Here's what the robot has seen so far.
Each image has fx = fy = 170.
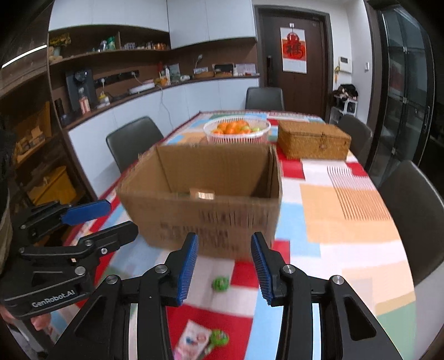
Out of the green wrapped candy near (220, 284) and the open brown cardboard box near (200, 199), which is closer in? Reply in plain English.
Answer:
the open brown cardboard box
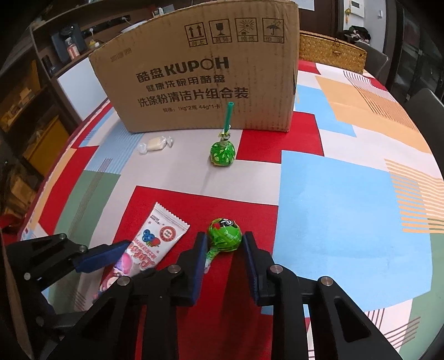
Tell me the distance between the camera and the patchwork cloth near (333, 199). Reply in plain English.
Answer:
Estimated at 13.7 centimetres.
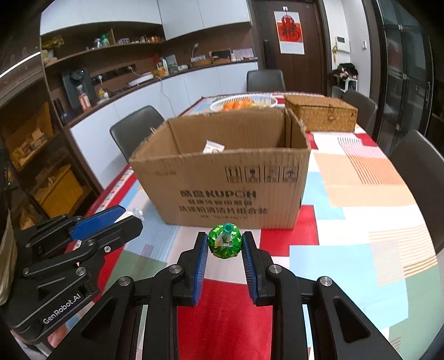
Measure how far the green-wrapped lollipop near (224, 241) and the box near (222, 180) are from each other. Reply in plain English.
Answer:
I'd say 10.6 centimetres.
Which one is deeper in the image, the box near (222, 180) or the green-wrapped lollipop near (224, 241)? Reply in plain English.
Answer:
Farther: the box
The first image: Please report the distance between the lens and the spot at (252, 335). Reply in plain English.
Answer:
That's 17.7 centimetres.
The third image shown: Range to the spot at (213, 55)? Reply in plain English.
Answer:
165.3 centimetres.
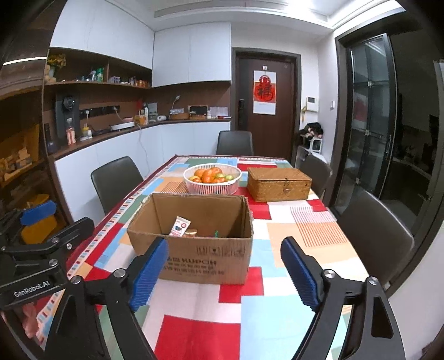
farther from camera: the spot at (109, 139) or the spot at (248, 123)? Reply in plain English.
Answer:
The spot at (248, 123) is the more distant one.
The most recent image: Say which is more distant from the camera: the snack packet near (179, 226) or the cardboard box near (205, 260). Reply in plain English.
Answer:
The snack packet is further.
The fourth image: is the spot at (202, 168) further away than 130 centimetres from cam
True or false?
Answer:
False.
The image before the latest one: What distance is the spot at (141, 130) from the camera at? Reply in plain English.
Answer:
It's 86.0 centimetres away.
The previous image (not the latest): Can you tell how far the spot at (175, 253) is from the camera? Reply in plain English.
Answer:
About 26.5 centimetres.
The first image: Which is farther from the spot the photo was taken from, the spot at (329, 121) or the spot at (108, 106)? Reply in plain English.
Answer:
Looks like the spot at (329, 121).
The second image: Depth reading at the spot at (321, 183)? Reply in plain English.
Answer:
I'd estimate 14.7 centimetres.
